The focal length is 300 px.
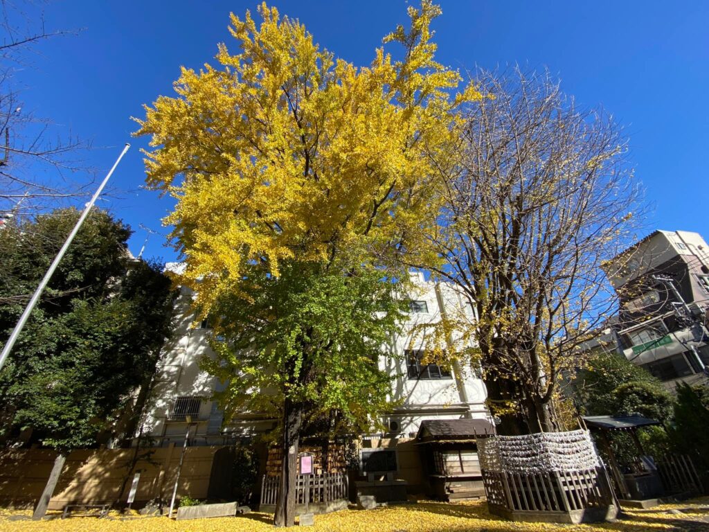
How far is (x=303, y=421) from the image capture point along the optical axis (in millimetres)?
10664

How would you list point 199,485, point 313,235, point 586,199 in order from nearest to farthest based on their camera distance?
1. point 586,199
2. point 313,235
3. point 199,485

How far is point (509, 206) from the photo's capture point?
22.7 ft

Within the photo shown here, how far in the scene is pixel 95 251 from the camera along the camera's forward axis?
1205 cm

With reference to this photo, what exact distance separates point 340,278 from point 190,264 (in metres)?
3.92

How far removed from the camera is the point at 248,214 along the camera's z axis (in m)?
8.48

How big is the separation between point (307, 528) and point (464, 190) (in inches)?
344

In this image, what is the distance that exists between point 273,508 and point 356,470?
160 inches

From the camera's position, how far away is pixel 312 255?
865 cm

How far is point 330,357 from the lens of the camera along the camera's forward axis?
818 cm

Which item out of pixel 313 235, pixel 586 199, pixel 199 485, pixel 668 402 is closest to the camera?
pixel 586 199

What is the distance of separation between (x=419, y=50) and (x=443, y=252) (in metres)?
5.70

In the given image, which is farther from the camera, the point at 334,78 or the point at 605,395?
the point at 605,395

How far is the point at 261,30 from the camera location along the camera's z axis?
370 inches

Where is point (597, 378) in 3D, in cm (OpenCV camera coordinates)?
(1535, 710, 1900)

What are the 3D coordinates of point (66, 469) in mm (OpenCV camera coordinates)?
(-10388, 7338, 10875)

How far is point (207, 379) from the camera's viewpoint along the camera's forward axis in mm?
14414

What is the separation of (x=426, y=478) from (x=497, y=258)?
9.72 meters

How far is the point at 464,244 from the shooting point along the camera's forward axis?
26.1ft

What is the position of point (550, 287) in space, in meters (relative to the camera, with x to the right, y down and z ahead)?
(4.04, 0.45, 6.19)

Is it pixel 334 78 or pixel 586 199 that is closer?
pixel 586 199

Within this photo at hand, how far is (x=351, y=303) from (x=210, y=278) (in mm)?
3630

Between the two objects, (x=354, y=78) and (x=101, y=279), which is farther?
(x=101, y=279)
